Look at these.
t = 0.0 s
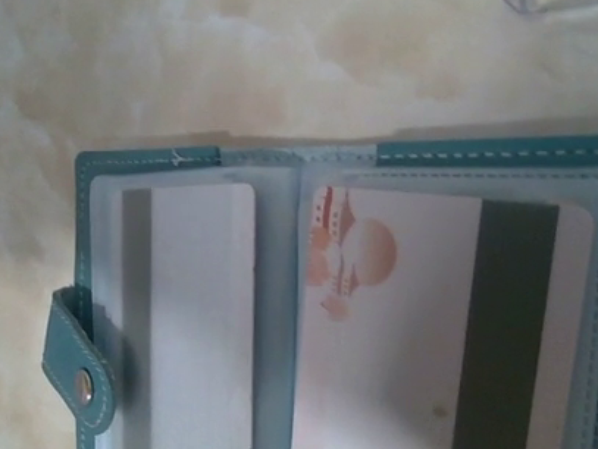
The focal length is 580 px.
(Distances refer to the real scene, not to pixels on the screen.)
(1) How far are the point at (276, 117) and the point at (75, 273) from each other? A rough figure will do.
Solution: roughly 9 cm
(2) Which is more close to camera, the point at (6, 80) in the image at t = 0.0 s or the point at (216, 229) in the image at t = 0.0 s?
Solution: the point at (216, 229) in the image at t = 0.0 s
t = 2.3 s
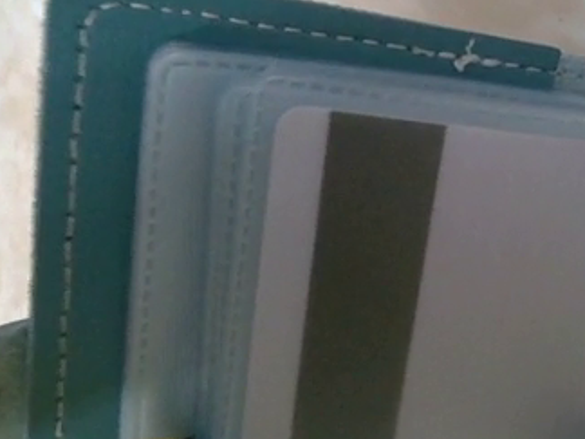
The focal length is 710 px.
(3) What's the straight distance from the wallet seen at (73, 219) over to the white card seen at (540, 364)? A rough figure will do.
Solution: roughly 6 cm
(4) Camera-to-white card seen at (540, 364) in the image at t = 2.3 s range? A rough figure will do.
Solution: roughly 9 cm
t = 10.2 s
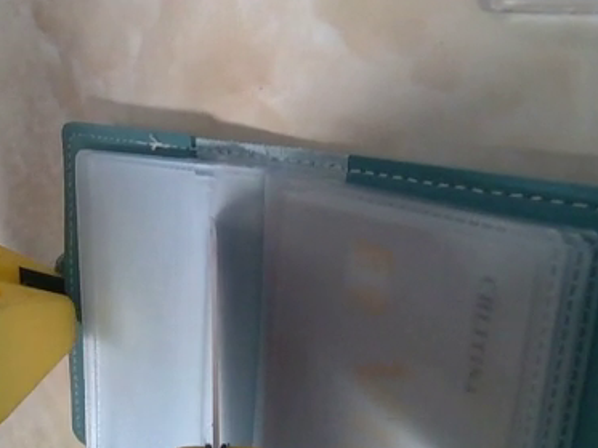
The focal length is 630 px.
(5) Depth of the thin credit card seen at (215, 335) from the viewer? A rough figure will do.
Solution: roughly 14 cm
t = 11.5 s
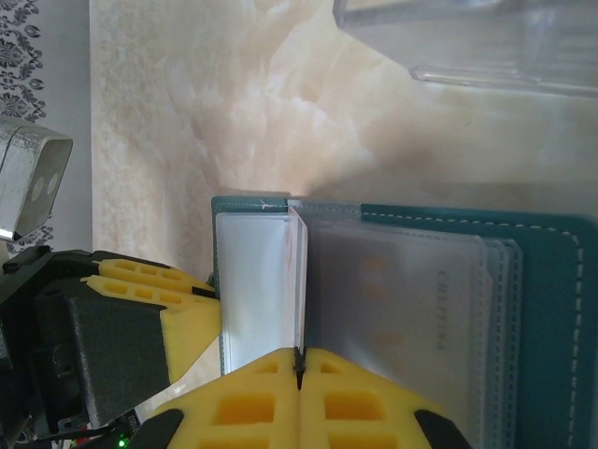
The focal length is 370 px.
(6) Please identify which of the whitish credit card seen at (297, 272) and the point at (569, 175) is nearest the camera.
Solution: the point at (569, 175)
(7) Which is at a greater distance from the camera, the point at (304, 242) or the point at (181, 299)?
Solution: the point at (181, 299)
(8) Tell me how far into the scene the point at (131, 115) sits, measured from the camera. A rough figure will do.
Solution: roughly 30 cm
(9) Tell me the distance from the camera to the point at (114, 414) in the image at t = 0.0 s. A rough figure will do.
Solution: roughly 14 cm
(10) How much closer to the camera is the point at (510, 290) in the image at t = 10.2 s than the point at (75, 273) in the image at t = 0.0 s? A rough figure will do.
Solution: 8 cm
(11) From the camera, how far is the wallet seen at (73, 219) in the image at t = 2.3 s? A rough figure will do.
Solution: roughly 8 cm
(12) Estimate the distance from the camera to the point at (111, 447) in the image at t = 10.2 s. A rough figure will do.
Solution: roughly 18 cm
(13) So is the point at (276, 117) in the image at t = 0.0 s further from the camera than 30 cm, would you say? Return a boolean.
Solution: false
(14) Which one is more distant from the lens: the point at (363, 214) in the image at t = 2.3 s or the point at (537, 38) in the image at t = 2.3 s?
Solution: the point at (537, 38) in the image at t = 2.3 s
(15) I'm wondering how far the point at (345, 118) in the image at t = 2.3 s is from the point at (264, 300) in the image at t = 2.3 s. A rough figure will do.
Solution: roughly 2 cm
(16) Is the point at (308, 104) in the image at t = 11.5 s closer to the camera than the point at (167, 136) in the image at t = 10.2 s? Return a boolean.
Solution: true
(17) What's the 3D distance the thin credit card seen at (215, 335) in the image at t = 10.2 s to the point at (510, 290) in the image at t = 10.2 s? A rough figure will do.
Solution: roughly 7 cm
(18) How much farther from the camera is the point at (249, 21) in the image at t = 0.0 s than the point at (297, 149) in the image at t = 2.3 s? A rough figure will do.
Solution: 7 cm
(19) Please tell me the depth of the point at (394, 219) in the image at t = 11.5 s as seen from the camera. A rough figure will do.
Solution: roughly 11 cm
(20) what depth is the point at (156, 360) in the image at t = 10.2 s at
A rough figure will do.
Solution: roughly 16 cm
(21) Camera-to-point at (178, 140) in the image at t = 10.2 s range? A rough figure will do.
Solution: roughly 15 cm
